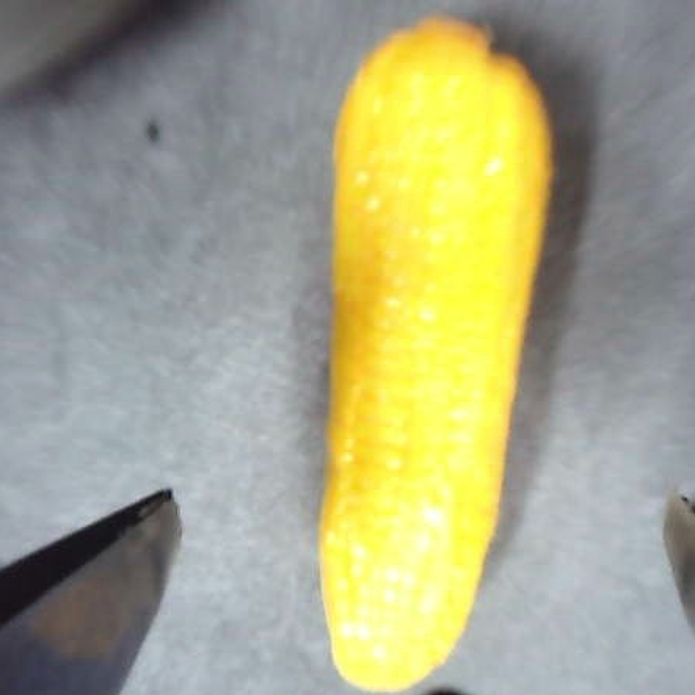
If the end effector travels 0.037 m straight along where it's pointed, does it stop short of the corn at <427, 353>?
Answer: nope
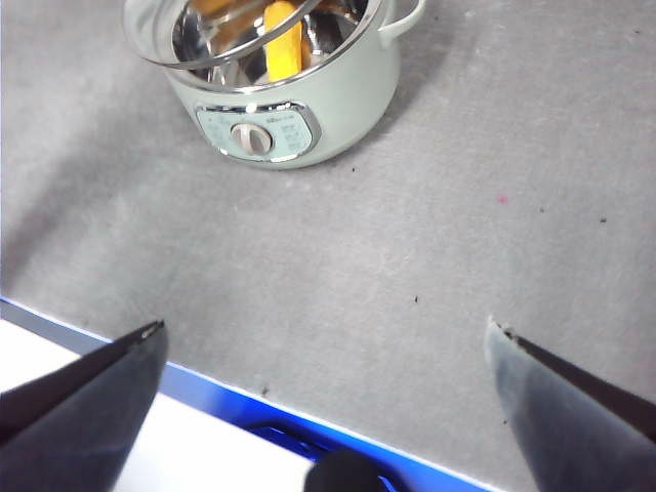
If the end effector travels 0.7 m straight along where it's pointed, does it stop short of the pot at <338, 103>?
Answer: nope
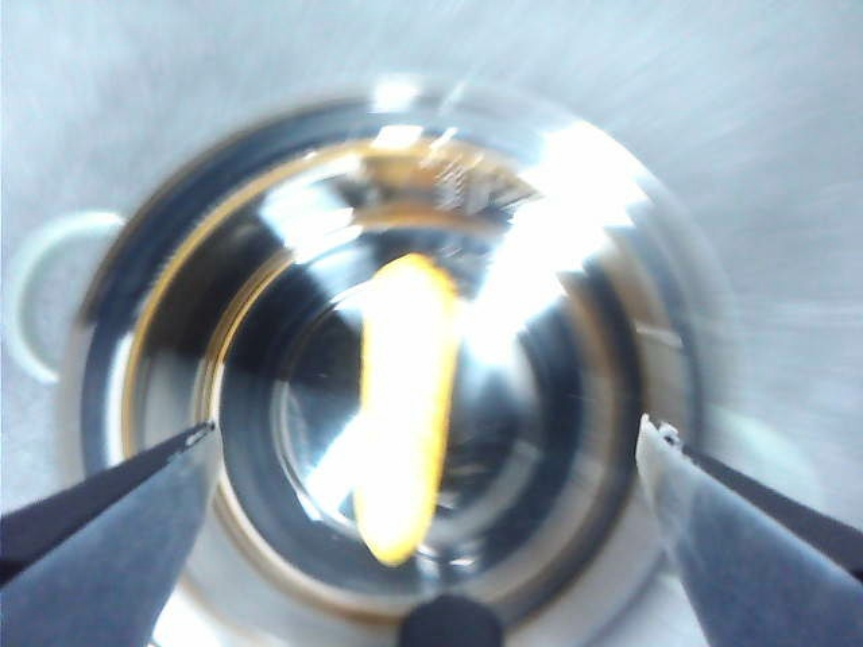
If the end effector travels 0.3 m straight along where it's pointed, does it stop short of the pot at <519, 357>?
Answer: nope
